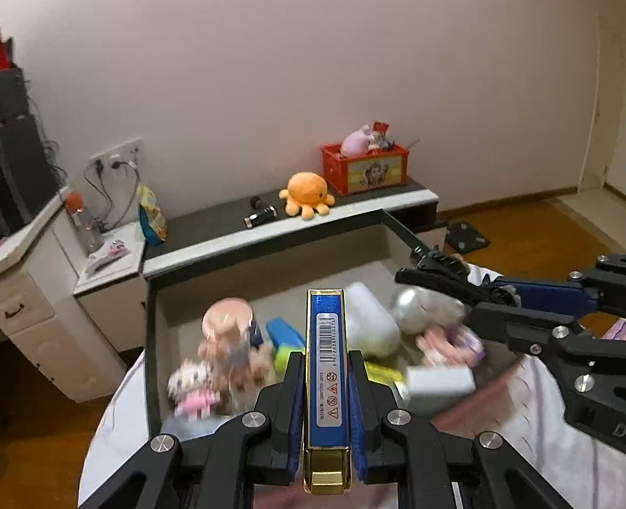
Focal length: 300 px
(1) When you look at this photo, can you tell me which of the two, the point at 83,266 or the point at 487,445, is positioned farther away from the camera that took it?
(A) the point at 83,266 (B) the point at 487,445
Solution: (A)
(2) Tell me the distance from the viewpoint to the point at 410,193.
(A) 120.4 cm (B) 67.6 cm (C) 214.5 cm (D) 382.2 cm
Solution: (A)
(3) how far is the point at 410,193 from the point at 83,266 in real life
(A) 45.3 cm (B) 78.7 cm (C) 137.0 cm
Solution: (C)
